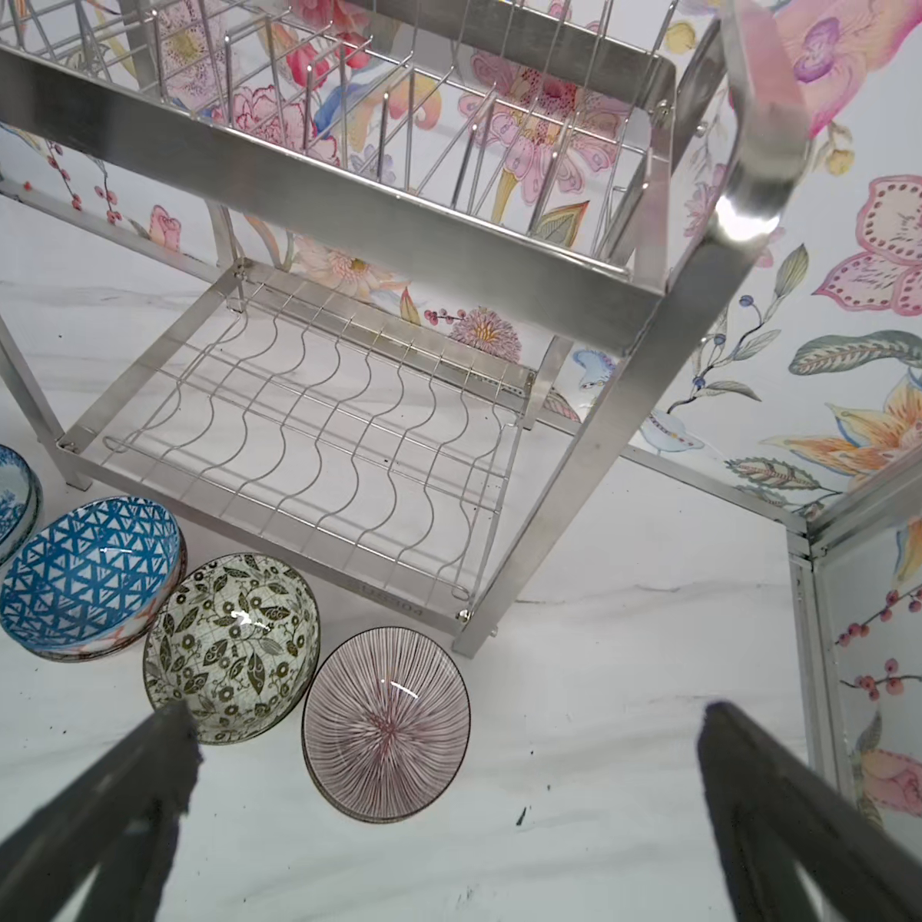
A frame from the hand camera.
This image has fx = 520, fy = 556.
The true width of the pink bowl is 4.5 in.
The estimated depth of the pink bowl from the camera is 15.2 in.
